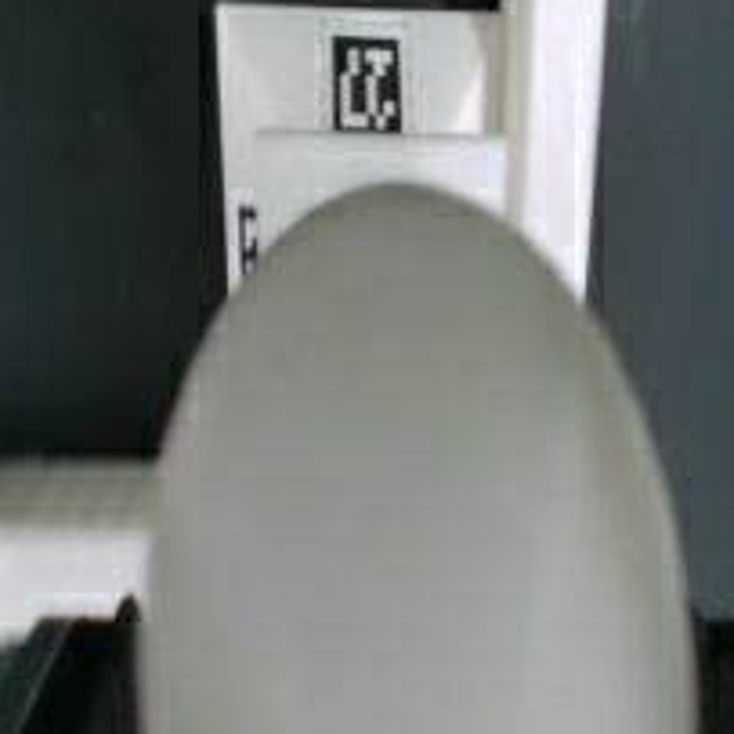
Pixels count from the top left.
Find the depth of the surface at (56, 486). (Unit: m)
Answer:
0.184
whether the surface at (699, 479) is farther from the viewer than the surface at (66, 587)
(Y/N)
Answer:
Y
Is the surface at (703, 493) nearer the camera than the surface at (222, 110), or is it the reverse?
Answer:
surface at (222, 110)
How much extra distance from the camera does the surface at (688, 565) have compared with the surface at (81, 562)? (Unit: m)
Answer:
0.055
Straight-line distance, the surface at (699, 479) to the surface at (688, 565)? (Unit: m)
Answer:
0.021
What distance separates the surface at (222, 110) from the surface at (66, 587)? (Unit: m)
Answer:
0.091
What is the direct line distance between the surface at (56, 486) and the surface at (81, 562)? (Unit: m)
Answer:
0.024
